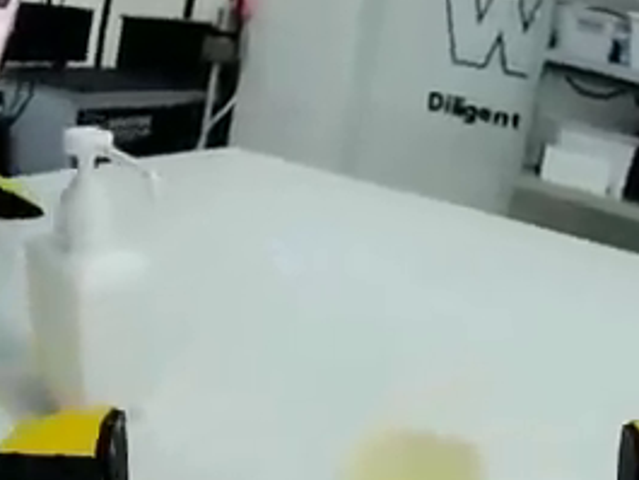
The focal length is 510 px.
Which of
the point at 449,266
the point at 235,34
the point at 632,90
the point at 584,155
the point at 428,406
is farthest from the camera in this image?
the point at 235,34

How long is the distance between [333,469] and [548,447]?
0.178 m

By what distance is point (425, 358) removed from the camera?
478 millimetres

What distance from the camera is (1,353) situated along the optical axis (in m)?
0.351

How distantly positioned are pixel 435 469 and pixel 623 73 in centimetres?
218.6

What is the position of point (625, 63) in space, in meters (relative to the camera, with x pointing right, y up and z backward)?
(1.361, 0.766, -1.879)

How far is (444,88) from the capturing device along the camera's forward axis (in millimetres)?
2827

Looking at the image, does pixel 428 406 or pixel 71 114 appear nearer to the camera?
pixel 428 406

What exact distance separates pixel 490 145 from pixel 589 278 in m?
2.165

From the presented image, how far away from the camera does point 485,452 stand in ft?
1.152

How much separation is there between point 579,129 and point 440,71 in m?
0.954

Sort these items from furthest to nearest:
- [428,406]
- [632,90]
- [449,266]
[632,90], [449,266], [428,406]

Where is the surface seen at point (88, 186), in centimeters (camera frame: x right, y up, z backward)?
(-13.6, 2.8, -27.7)

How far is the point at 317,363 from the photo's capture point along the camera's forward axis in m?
0.445

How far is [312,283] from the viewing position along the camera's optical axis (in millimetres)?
605

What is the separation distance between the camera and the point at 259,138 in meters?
3.100

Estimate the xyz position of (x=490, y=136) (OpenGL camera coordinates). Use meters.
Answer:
(0.984, 0.590, -2.779)

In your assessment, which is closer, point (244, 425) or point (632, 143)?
point (244, 425)

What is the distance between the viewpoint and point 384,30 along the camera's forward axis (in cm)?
289.2

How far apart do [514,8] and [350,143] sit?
4.194 ft

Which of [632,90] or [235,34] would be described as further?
[235,34]

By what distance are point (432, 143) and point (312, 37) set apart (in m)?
0.953

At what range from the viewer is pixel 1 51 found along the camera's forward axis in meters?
0.582
